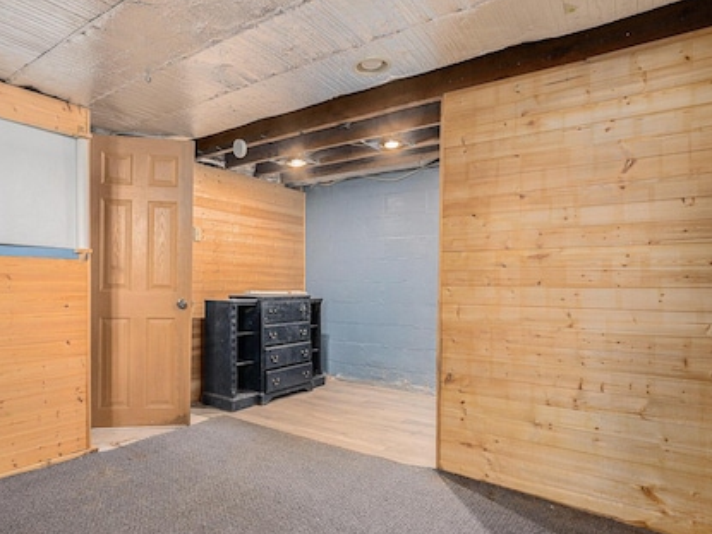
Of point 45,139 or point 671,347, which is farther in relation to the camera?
point 45,139

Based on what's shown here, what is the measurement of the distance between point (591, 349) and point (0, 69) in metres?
3.24

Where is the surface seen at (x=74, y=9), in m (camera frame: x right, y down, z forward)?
(-1.18, -1.08, 1.92)

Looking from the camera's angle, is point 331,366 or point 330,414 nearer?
point 330,414

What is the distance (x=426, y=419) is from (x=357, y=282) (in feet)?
6.03

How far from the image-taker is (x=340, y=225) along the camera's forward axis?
5417 millimetres

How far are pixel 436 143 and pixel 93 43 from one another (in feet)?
8.64

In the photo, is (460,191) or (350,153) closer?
(460,191)

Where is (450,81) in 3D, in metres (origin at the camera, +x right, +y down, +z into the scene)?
(0.49, -1.00, 2.76)

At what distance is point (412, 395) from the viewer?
470cm

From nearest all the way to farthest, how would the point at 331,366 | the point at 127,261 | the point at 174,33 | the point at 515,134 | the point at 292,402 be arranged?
the point at 174,33 < the point at 515,134 < the point at 127,261 < the point at 292,402 < the point at 331,366

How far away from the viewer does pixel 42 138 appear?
8.60 feet

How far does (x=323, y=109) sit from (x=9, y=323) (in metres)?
2.30

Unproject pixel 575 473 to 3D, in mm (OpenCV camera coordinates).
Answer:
(992, 954, 2379)

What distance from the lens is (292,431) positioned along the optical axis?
11.2ft

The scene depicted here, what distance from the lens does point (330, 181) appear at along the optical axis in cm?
540

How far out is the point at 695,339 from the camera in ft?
7.09

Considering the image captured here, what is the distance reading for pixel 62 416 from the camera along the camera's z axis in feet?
8.75

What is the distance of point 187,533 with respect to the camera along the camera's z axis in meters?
1.92

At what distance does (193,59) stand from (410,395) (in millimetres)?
3495

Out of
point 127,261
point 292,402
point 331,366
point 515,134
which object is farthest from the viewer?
point 331,366

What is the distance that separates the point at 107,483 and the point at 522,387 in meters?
2.18

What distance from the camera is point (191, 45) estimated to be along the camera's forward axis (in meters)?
2.30
